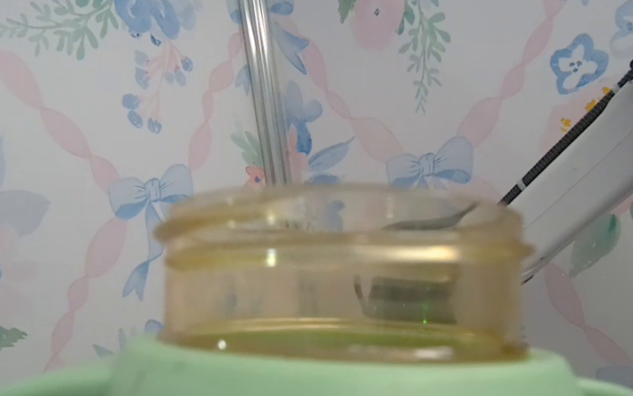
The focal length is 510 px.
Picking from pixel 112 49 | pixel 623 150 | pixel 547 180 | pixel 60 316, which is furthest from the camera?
pixel 112 49

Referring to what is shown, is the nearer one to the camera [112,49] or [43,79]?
[43,79]

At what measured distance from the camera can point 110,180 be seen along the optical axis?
27.24 inches

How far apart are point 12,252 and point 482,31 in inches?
24.02

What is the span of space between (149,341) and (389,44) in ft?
2.402

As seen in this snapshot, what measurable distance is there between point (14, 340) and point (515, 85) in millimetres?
657

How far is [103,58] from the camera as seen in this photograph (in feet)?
2.318

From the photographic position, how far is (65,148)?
2.139 ft

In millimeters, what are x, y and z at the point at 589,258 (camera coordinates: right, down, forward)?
(334, 71, 614)

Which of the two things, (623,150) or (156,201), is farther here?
(156,201)

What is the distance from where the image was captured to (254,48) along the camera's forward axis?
0.890 m

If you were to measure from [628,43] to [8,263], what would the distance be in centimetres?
72.2

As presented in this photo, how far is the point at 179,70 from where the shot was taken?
793mm

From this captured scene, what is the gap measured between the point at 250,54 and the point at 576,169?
24.68 inches

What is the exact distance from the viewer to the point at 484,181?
27.06 inches

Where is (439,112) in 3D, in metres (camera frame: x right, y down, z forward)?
(0.166, -0.101, 0.716)

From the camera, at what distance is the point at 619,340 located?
60.3 cm

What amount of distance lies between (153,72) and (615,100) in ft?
1.956

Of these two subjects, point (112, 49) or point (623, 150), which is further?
point (112, 49)

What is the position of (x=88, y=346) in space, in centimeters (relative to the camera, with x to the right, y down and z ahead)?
(-29.1, 18.0, 64.3)

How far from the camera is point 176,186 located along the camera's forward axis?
0.770 meters

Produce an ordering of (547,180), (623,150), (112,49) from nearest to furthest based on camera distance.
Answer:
(623,150) → (547,180) → (112,49)

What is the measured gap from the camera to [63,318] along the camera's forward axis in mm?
624
